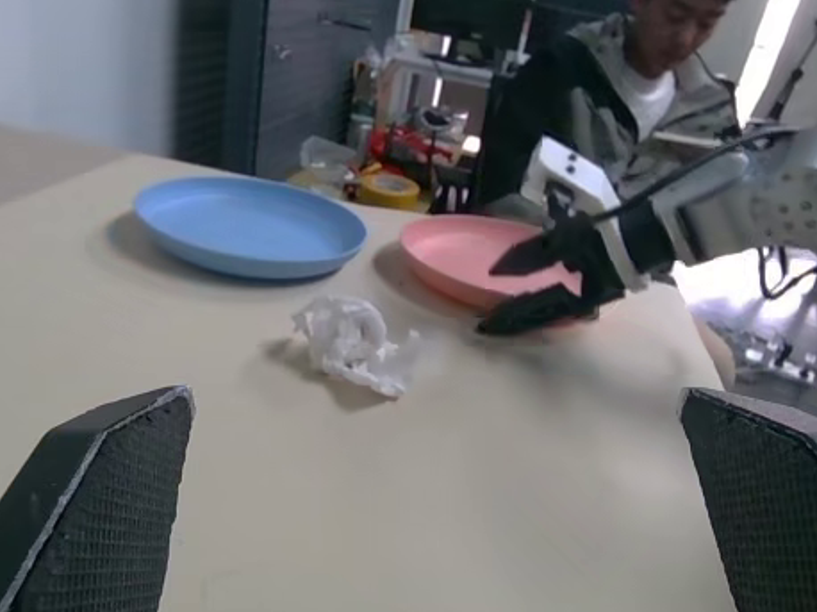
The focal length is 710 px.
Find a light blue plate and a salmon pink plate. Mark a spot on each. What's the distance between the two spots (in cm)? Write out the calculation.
Light blue plate: at (234, 225), depth ≈ 60.4 cm
Salmon pink plate: at (452, 252), depth ≈ 64.0 cm
Gap in the image plane ≈ 19.1 cm
Depth gap = 64.0 - 60.4 = 3.6 cm
Distance = √(gap in the image plane² + depth gap²) = √(19.1² + 3.6²) = 19.4 cm
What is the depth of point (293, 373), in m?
0.42
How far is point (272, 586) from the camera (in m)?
0.28
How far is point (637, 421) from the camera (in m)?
0.44
